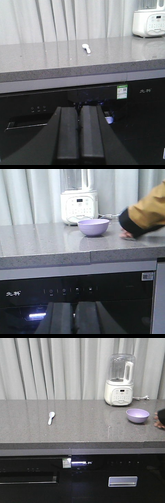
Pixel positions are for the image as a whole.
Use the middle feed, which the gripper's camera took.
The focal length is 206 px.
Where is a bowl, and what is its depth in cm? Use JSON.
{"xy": [93, 226], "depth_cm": 81.6}
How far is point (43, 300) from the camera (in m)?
0.761
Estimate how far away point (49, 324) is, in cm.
9.5
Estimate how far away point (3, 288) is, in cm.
74.4
